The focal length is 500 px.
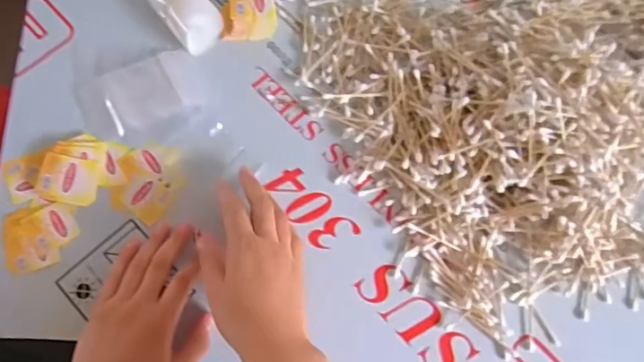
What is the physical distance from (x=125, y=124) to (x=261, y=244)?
190 millimetres

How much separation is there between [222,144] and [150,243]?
0.398ft

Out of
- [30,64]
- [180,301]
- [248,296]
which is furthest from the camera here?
[30,64]

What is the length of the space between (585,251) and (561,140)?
10.6 cm

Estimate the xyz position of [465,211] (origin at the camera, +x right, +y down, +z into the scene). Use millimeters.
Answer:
(127, 29, 507)

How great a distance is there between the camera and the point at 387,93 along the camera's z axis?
53.1 cm

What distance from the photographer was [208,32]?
506 mm

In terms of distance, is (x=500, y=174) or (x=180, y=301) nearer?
(x=180, y=301)

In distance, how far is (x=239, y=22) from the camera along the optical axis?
1.634 ft

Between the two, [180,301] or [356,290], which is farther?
[356,290]

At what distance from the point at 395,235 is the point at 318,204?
7.6 centimetres

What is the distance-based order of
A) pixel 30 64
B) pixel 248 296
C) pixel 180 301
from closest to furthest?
pixel 248 296
pixel 180 301
pixel 30 64

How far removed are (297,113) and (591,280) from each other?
31.1 cm

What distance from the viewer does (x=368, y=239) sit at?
496 millimetres

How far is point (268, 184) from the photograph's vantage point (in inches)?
19.29

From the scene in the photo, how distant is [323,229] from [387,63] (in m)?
0.182

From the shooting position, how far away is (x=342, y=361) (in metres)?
0.476

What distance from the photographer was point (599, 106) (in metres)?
0.502

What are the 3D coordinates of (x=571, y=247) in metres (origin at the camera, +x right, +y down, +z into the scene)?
(0.215, 0.059, 0.504)

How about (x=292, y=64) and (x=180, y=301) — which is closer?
(x=180, y=301)

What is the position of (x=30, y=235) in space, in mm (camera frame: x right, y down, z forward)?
(-267, 50, 421)

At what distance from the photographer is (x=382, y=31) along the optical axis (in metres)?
0.554

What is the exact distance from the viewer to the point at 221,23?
511mm
